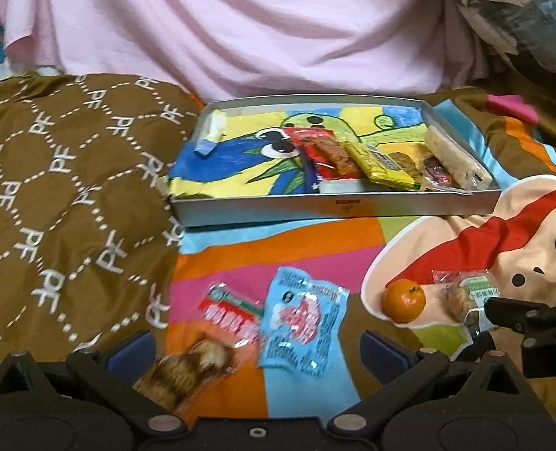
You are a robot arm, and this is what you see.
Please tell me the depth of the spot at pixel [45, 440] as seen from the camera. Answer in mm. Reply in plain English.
The spot at pixel [45, 440] is at a depth of 38 mm.
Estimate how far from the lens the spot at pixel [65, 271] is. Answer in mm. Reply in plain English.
The distance between the lens and the spot at pixel [65, 271] is 209 mm.
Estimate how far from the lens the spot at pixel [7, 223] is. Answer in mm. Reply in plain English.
The estimated depth of the spot at pixel [7, 223] from the camera is 225 mm.
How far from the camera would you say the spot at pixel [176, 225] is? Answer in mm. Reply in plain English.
The camera is separated from the spot at pixel [176, 225] by 318 mm.
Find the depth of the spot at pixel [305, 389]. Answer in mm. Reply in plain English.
The depth at the spot at pixel [305, 389] is 193 mm.
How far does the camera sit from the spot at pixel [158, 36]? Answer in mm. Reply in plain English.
The spot at pixel [158, 36] has a depth from the camera of 419 mm.
